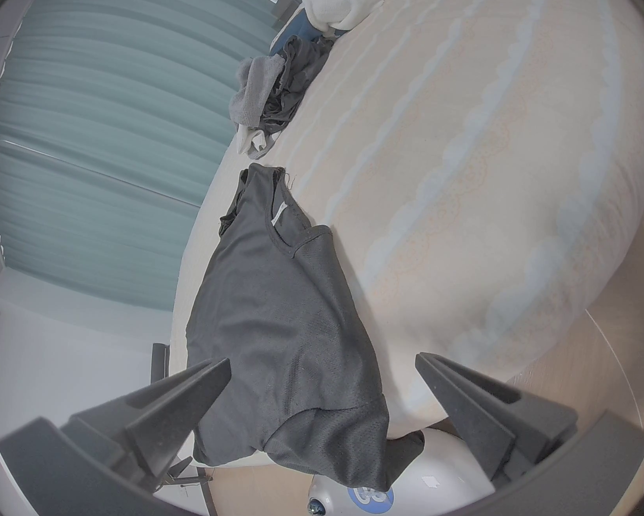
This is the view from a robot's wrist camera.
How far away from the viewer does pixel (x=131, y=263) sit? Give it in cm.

~160.6 cm

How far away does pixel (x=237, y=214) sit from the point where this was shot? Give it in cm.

~39.8 cm

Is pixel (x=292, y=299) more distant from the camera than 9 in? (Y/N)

N

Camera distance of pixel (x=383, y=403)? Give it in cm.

~10.2 cm

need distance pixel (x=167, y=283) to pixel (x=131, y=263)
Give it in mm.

~471 mm

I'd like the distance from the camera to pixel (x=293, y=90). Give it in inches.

~13.2 in

